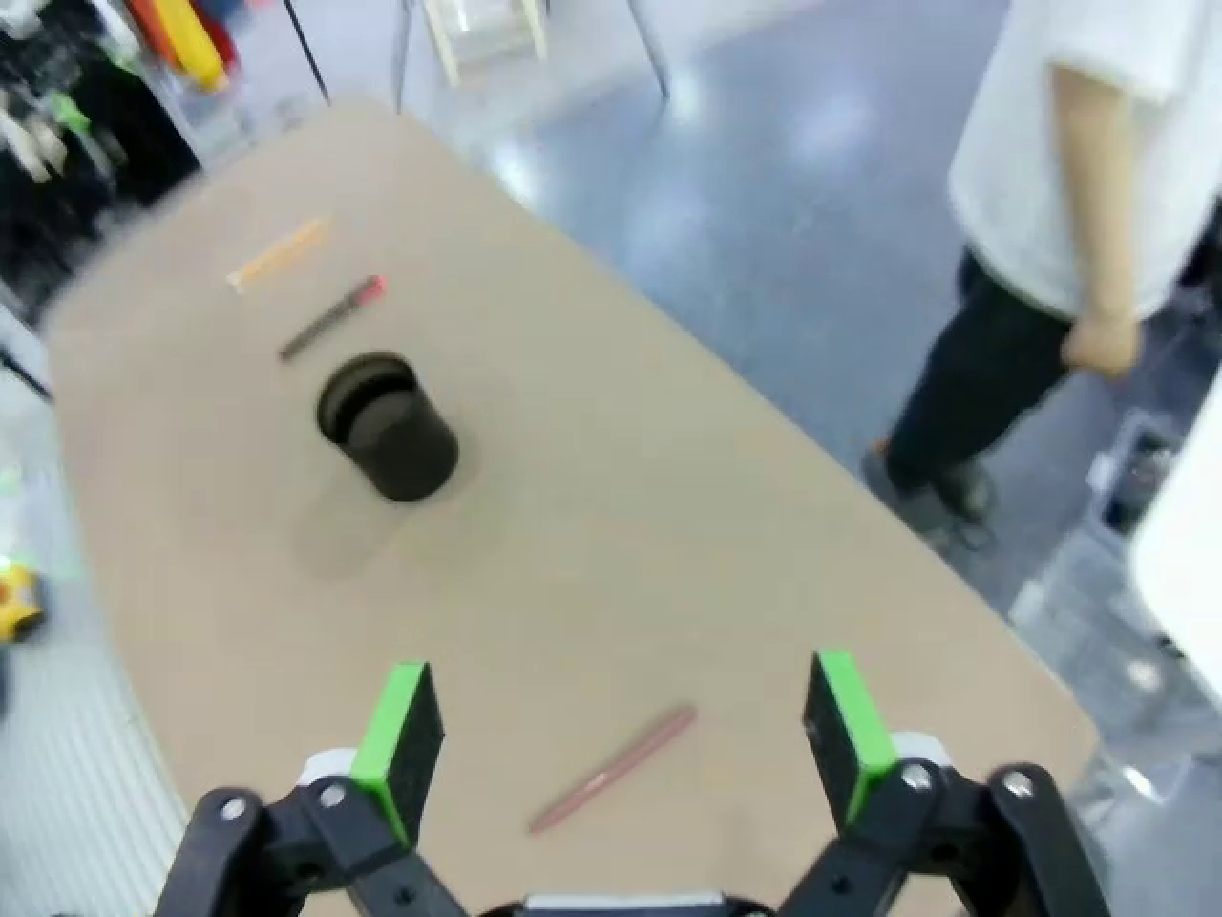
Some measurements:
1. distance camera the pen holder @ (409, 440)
49 cm
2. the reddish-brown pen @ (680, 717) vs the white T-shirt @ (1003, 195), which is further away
the white T-shirt
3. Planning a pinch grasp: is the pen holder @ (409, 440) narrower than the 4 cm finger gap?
no
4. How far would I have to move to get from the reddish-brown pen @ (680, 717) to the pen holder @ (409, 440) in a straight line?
27 cm
